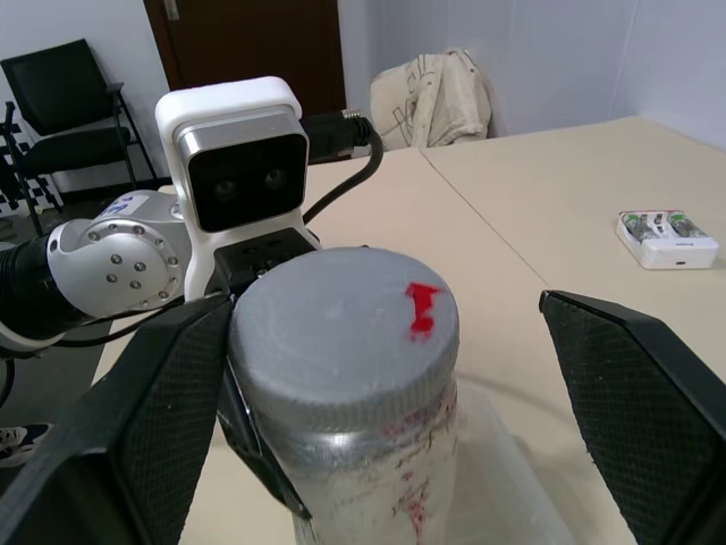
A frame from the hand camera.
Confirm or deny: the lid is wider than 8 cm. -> No
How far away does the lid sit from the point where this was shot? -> About 9.1 cm
